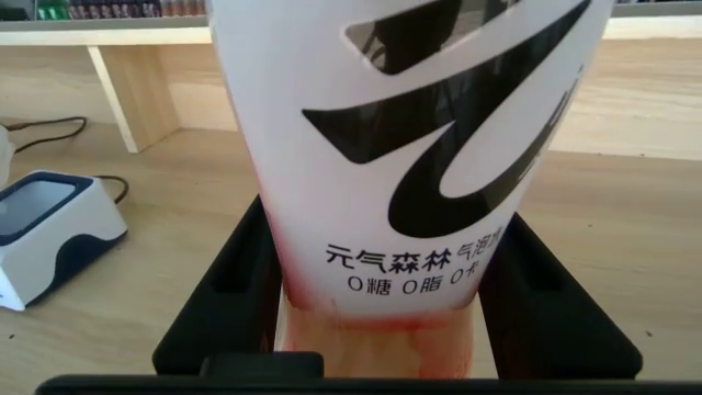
Q1. Give me the range from the camera to the bottle at column 406, row 143.
A1. From the lens, the bottle at column 406, row 143 is about 0.06 m away.

Q2. Tell me the distance from the camera to pixel column 94, row 114.
A2. From the viewpoint of this photo, pixel column 94, row 114 is 0.68 m away.

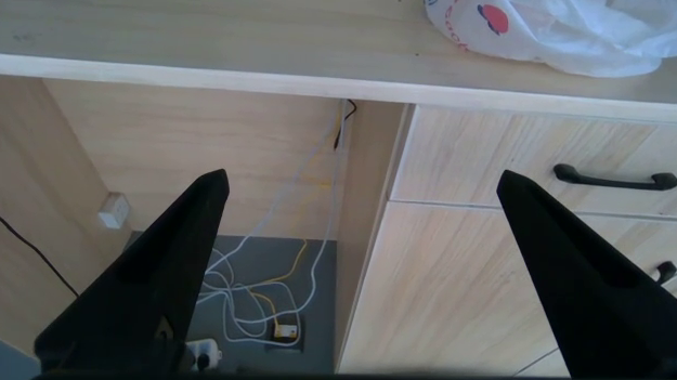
Q3. Give me the range from the camera to the bag at column 557, row 25.
A3. From the lens, the bag at column 557, row 25 is about 0.26 m away.

Q4. Tell me the distance from the camera to pixel column 40, row 267.
A4. From the viewpoint of this photo, pixel column 40, row 267 is 0.88 m away.

